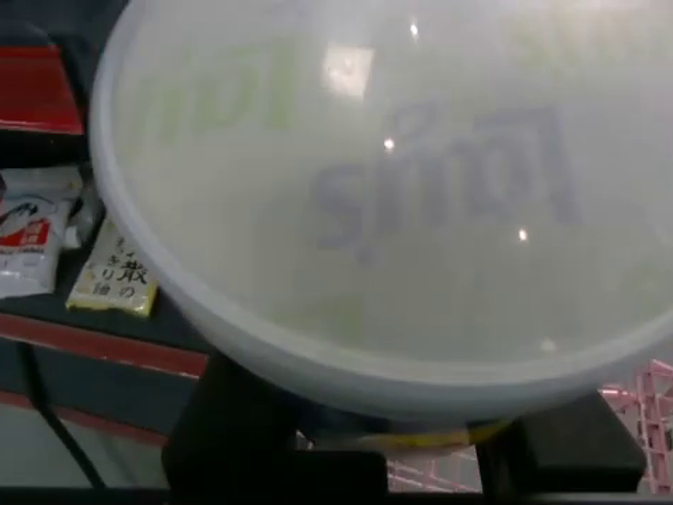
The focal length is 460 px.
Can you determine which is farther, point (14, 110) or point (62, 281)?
point (62, 281)

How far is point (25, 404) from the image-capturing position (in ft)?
3.301

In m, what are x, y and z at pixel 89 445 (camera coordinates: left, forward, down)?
(0.556, 1.028, 0.434)

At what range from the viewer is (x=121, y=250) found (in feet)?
2.133

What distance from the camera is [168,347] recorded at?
0.583 metres

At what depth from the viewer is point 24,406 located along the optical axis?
1.009 meters

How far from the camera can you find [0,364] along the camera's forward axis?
1.060 metres

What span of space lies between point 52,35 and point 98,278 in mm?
488

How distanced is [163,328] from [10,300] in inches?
9.97

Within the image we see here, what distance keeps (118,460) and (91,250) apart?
57.1cm

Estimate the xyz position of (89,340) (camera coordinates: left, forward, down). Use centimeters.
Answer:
(33.5, 62.0, 11.9)

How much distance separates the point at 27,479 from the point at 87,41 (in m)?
1.165

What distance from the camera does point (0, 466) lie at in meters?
1.038

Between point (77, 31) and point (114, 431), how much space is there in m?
0.950

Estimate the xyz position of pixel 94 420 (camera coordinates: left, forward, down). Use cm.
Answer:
(50.8, 96.1, 35.2)

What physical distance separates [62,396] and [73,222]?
20.10 inches

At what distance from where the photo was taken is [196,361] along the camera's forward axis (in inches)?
22.73

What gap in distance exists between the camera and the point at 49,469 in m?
1.015

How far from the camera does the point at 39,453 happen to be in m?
1.037
